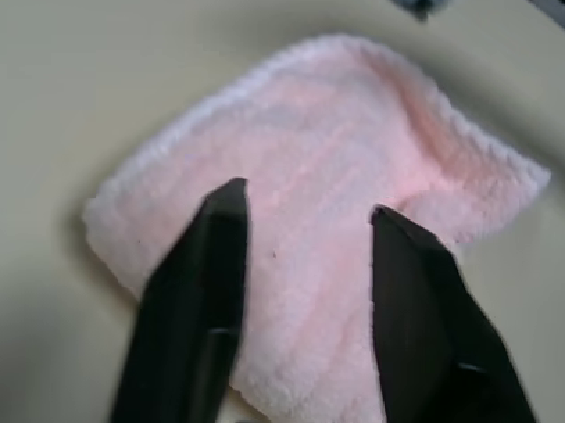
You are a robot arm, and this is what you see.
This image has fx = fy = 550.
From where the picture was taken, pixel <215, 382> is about 88 millimetres away.
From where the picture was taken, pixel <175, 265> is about 93 millimetres away.
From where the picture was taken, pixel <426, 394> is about 85 millimetres away.
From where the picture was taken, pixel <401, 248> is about 112 millimetres away.
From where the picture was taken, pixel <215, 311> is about 86 millimetres away.
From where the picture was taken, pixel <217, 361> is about 86 millimetres away.
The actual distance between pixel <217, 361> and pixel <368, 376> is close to 160 millimetres.
